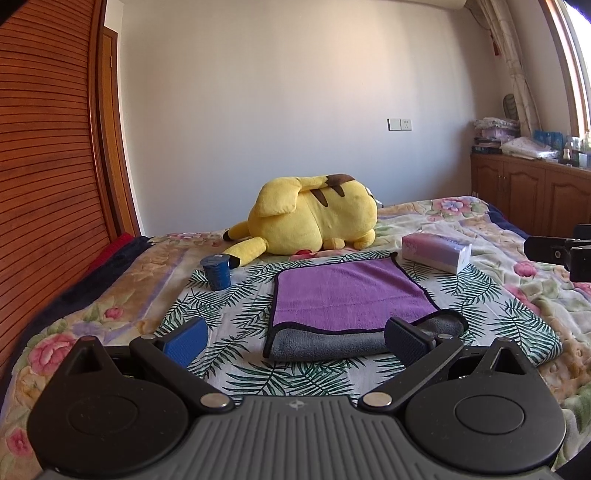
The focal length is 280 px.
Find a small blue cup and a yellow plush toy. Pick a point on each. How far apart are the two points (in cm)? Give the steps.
Small blue cup: pixel (216, 273), depth ≈ 57.8 cm
Yellow plush toy: pixel (314, 222), depth ≈ 78.1 cm
Gap in the image plane ≈ 26.1 cm
Depth gap = 78.1 - 57.8 = 20.3 cm
Straight-line distance = √(gap in the image plane² + depth gap²) = √(26.1² + 20.3²) = 33.1 cm
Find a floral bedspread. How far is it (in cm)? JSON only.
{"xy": [517, 295], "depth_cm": 43.5}
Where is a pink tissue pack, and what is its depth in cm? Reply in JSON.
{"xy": [436, 253], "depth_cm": 55.8}
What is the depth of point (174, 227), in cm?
186.1
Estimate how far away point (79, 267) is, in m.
0.635
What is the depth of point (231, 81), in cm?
149.5
